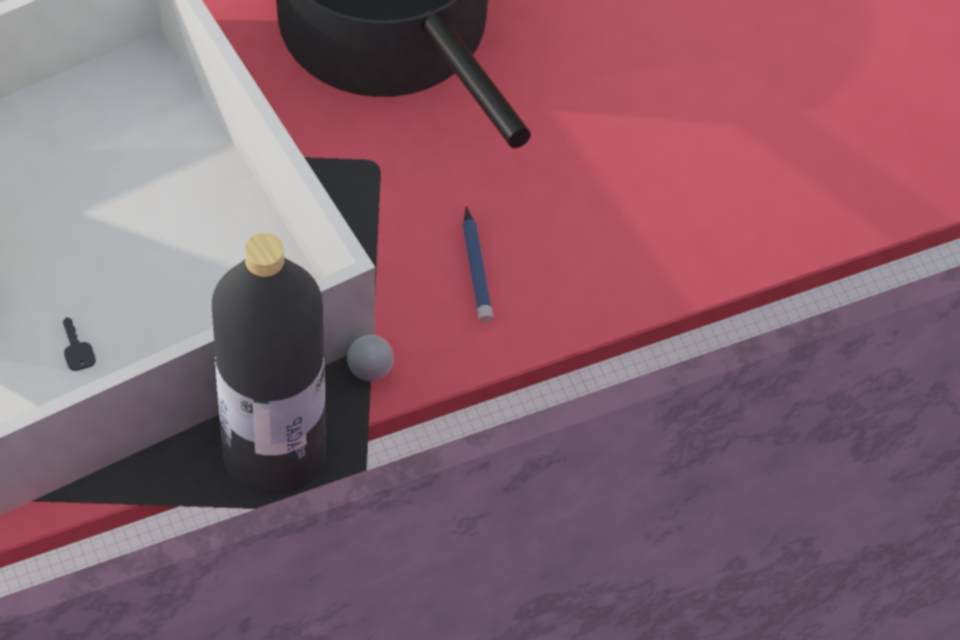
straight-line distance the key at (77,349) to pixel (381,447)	3.3 ft.
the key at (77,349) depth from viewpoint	9.4 ft.
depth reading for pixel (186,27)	9.8 ft.
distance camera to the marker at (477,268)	9.6 ft.
